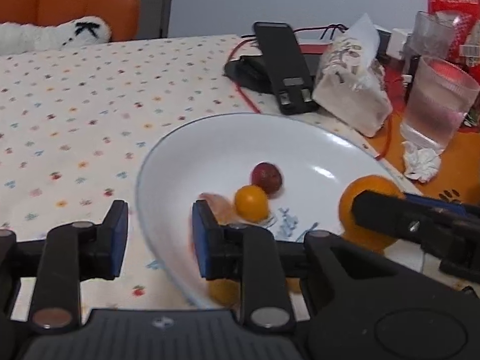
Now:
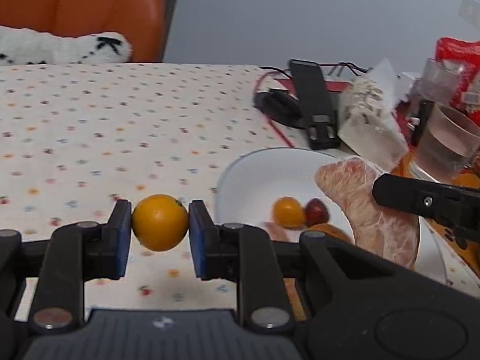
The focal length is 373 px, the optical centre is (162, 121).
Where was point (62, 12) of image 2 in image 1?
[42, 3]
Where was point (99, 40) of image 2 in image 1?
[77, 25]
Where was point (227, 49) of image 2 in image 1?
[226, 24]
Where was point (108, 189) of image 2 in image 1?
[50, 168]
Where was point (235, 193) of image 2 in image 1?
[171, 164]
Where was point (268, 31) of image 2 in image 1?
[264, 1]
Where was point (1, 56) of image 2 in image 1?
out of view
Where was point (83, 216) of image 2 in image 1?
[21, 195]
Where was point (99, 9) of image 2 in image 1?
out of view
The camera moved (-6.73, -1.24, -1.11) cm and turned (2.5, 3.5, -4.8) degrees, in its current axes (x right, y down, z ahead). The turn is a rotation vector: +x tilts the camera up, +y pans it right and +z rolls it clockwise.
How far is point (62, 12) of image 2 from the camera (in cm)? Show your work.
Same point in image 1: (42, 3)
Lens distortion: too large to triangulate
Depth by eye ≈ 75.3 cm
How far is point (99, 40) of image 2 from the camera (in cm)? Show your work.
Same point in image 1: (77, 25)
Lens distortion: small
With the camera's turn undone = (77, 25) rotated by (-2.5, -3.5, 4.8) degrees = (61, 33)
Shift in x = 61 - 99 = -38 px
Pixels from centre = 61 - 162 = -101 px
Depth = (focal length · move right - pixels from centre · move ahead) / shift = (373 · (-6.73) - (-101) · (-1.11)) / (-38) = (-2510.29 - 112.11) / (-38) = -2622.4 / (-38) = 69.0 cm
